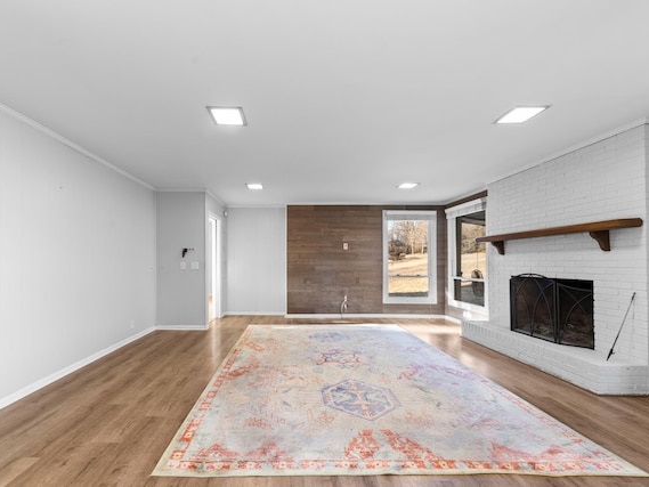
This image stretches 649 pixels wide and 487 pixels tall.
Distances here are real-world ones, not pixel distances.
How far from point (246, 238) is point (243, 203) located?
31.6 inches

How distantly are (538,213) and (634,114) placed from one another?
5.29ft

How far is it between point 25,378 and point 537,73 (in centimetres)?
491

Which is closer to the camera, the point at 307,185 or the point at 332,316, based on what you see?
the point at 307,185

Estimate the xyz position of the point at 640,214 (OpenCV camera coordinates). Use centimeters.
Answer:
(299, -27, 328)

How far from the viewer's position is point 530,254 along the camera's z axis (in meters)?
4.70

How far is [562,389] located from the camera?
3.35m

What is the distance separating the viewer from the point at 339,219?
7.76 metres

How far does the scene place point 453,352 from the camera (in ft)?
15.4

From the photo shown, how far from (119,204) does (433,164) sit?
449cm

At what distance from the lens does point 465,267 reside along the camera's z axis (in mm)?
7000

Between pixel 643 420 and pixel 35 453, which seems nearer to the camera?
pixel 35 453

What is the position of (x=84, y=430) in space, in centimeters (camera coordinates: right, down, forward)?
(-174, 136, 254)

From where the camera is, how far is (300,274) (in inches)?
304

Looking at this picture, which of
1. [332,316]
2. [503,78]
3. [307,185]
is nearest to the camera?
[503,78]

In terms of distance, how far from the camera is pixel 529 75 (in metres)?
2.44

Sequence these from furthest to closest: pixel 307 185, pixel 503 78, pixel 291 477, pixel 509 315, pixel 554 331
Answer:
pixel 307 185, pixel 509 315, pixel 554 331, pixel 503 78, pixel 291 477

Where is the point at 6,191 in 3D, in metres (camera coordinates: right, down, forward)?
(-2.75, -0.45, 3.03)

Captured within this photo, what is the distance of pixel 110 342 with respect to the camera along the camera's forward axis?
15.5ft

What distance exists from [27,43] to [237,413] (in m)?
2.85

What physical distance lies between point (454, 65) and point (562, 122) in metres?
1.70

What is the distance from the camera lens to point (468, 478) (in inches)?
77.8
